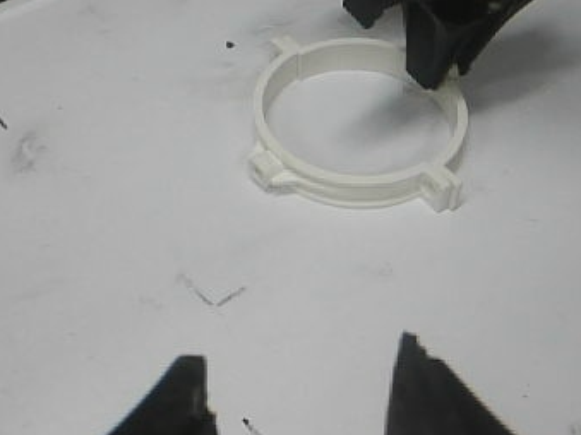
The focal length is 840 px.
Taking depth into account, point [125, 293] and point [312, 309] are 9.2 cm apart.
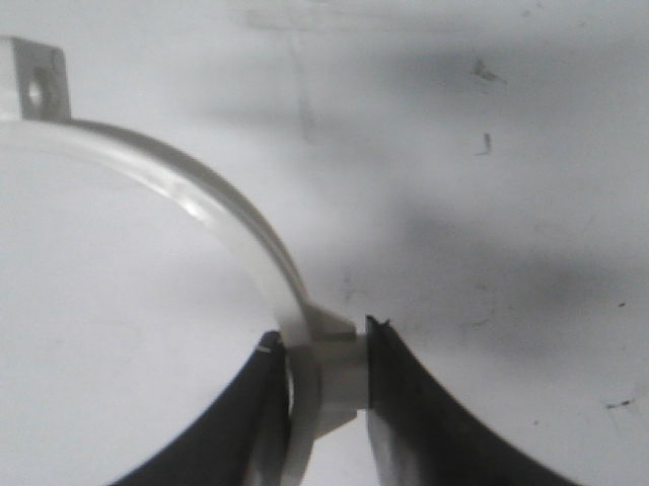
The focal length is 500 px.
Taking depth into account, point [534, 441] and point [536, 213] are 10.4 cm apart.
